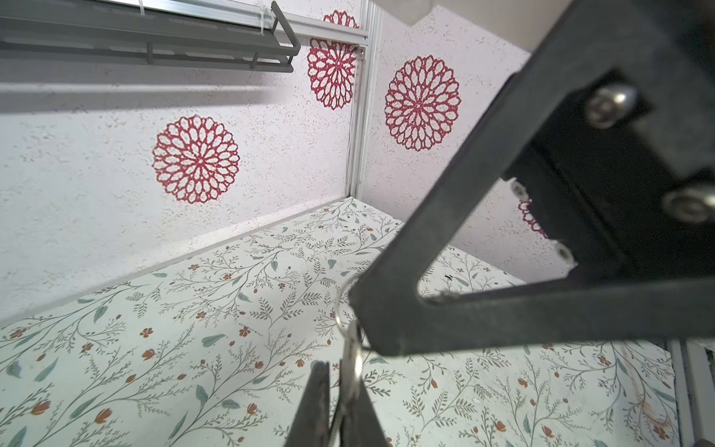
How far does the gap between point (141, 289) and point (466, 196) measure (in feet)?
1.85

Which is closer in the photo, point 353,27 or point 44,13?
point 44,13

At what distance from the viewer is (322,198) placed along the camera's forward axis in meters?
0.84

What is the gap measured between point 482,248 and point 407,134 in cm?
33.5

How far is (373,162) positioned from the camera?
0.83 meters

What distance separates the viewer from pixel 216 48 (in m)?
0.37

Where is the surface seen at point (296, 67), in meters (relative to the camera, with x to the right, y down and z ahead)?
(-0.144, -0.338, 0.606)

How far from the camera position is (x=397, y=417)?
0.33 m

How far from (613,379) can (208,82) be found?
80.2 cm

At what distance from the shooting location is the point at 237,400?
0.32 meters

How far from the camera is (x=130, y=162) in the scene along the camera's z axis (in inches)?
17.30

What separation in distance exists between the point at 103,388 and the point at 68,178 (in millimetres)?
310

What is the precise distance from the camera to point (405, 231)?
0.07 metres

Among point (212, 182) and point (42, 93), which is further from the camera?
point (212, 182)

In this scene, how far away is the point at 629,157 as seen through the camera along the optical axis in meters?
0.06

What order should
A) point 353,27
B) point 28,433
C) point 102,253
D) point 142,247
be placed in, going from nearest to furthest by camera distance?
point 28,433
point 102,253
point 142,247
point 353,27

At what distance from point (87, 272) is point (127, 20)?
1.313 feet

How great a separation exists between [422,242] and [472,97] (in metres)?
0.65

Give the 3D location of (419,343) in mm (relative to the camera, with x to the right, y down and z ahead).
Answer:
(14, 26, 63)

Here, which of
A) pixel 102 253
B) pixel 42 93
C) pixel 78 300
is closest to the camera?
pixel 42 93

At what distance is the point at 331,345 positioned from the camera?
1.315 ft

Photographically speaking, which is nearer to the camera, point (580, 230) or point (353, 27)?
point (580, 230)

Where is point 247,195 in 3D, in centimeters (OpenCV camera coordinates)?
(-27.4, -6.5, 63.5)
